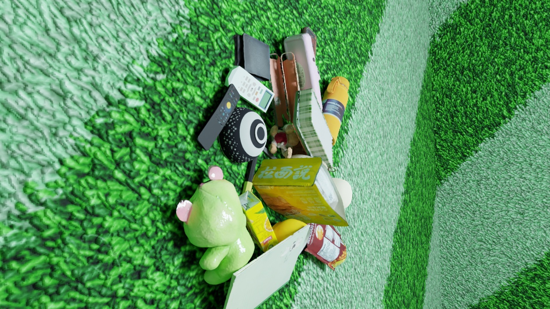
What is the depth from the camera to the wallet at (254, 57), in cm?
89.9
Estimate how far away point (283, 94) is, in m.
0.957
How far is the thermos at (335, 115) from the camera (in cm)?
118.1
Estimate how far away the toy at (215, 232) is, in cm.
73.4
